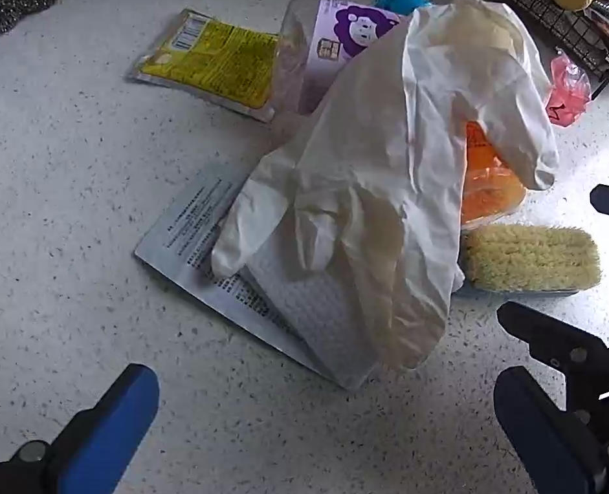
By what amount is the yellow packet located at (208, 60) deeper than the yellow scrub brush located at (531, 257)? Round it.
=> ~5 cm.
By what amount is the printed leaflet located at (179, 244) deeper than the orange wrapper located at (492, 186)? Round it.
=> ~3 cm.
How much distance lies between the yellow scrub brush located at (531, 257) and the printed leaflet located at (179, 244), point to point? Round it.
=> ~17 cm.
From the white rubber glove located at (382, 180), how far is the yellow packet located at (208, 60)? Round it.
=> ~15 cm.
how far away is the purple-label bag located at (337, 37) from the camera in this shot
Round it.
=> ~17 cm.
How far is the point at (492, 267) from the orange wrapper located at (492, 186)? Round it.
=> ~4 cm.
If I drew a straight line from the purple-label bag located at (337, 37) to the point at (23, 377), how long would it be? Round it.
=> ~23 cm.
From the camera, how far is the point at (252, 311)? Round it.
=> ~17 cm.
